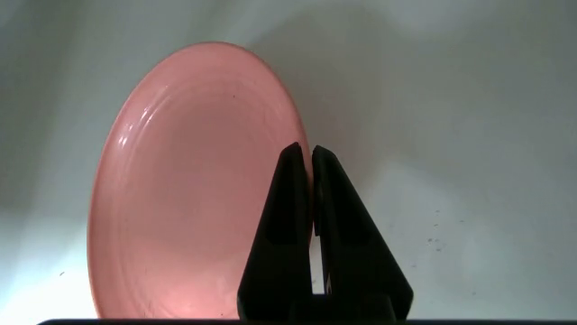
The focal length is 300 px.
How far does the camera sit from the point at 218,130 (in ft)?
0.513

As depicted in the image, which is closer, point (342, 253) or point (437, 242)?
point (342, 253)

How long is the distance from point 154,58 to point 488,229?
0.862 ft

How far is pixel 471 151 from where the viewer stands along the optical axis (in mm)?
132

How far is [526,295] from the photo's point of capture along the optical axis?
0.107m

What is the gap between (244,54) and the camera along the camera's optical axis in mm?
136

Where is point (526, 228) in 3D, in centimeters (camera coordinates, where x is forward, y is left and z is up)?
(11.4, -9.2, -2.5)

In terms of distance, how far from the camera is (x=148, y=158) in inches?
7.10

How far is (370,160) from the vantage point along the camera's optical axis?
14.7 centimetres

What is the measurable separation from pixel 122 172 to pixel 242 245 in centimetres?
9.8

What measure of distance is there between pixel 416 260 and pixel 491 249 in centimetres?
2.8

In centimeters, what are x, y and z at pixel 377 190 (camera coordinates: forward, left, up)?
(14.0, -4.2, -1.2)

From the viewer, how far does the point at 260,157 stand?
0.141 meters

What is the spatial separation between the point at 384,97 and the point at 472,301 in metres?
0.101

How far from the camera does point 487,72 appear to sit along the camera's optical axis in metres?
0.144

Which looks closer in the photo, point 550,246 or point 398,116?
point 550,246

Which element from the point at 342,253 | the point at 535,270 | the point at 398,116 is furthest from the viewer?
the point at 398,116

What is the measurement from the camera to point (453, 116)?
141 mm

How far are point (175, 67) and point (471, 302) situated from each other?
179 millimetres

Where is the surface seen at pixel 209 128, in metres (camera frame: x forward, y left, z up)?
(0.160, 0.043, 0.019)

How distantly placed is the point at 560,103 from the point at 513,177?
4.1 centimetres

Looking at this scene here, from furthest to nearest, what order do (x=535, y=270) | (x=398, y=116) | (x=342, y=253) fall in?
1. (x=398, y=116)
2. (x=535, y=270)
3. (x=342, y=253)

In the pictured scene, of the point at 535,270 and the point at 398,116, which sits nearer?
the point at 535,270
